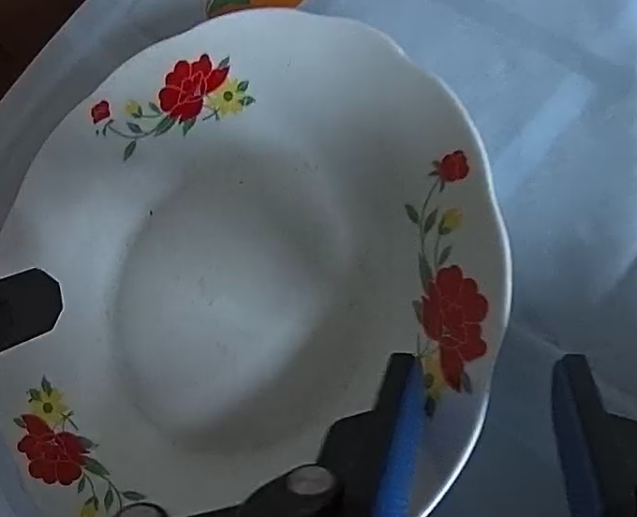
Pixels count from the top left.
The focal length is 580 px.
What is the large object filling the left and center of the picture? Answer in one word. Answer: Plate
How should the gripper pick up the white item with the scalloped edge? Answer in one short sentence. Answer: Grip it gently by the rim and keep it level, since it may be breakable.
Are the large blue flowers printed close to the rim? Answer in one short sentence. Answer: The large flowers near the rim are red, not blue.
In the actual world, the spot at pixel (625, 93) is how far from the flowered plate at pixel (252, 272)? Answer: 130 millimetres.
